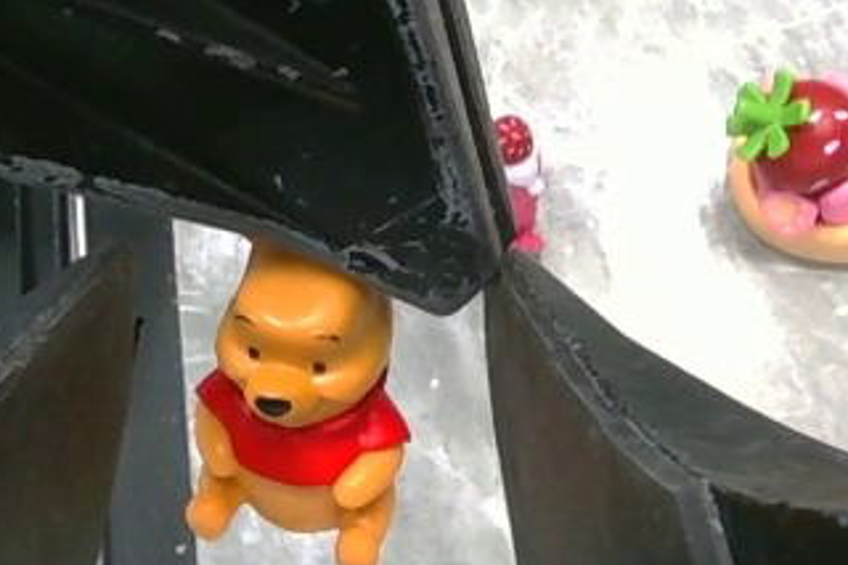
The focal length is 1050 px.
Determine which is closer to the fingertips between the small pink toy at (526, 152) and the orange-yellow bear toy at (303, 436).
the orange-yellow bear toy
